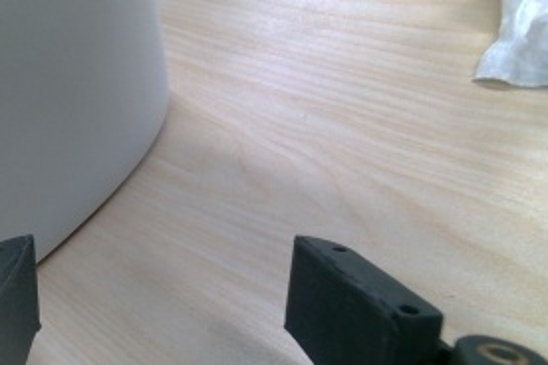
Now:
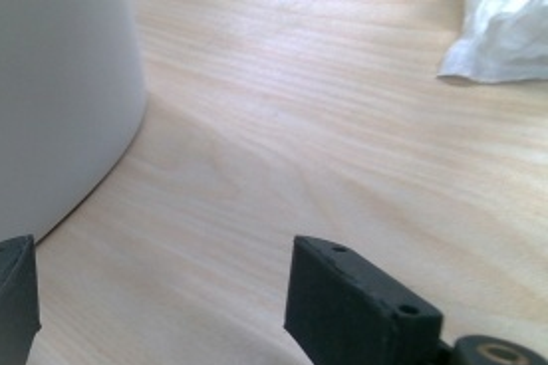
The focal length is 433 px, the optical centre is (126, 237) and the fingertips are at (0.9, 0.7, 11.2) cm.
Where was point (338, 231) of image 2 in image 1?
[373, 237]
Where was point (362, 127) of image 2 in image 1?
[396, 132]
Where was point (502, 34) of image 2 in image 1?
[543, 37]
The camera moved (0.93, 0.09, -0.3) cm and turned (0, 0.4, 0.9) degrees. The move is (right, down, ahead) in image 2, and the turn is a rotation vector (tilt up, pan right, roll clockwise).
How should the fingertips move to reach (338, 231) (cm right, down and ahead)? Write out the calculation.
Same point in image 1: (373, 237)
Lens distortion: small
Corrected for the turn = (373, 237) rotated by (0, -0.4, -0.9) degrees = (369, 233)
Parallax in x = 369 − 338 = 31 px
Pixels from centre = 369 − 126 = 243 px
Depth = (focal length × move right − pixels from centre × move ahead) ÷ parallax = (433 × 0.93 − 243 × (-0.3)) ÷ 31 = (402.69 − (-72.9)) ÷ 31 = 475.59 ÷ 31 = 15.3 cm
Right of the camera = (x − centre x) × depth ÷ focal length = (338 − 126) × 15.3 ÷ 433 = 7.5 cm
Down from the camera = (y − centre y) × depth ÷ focal length = (231 − 237) × 15.3 ÷ 433 = -0.2 cm
From the fingertips = (right, down, depth) − fingertips = (7.5, -0.2, 15.3) − (0.9, 0.7, 11.2) = (6.6, -0.9, 4.1) cm
If I closed now, would that point be between the fingertips? no
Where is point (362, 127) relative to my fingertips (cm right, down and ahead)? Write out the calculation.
Same point in image 1: (396, 132)
Lens distortion: small
Corrected for the turn = (396, 132) rotated by (0, -0.4, -0.9) degrees = (390, 128)
Parallax in x = 390 − 362 = 28 px
Pixels from centre = 390 − 126 = 264 px
Depth = (focal length × move right − pixels from centre × move ahead) ÷ parallax = (433 × 0.93 − 264 × (-0.3)) ÷ 28 = (402.69 − (-79.2)) ÷ 28 = 481.89 ÷ 28 = 17.2 cm
Right of the camera = (x − centre x) × depth ÷ focal length = (362 − 126) × 17.2 ÷ 433 = 9.4 cm
Down from the camera = (y − centre y) × depth ÷ focal length = (127 − 237) × 17.2 ÷ 433 = -4.4 cm
From the fingertips = (right, down, depth) − fingertips = (9.4, -4.4, 17.2) − (0.9, 0.7, 11.2) = (8.5, -5.1, 6.0) cm
If I closed now, would that point be between the fingertips? no
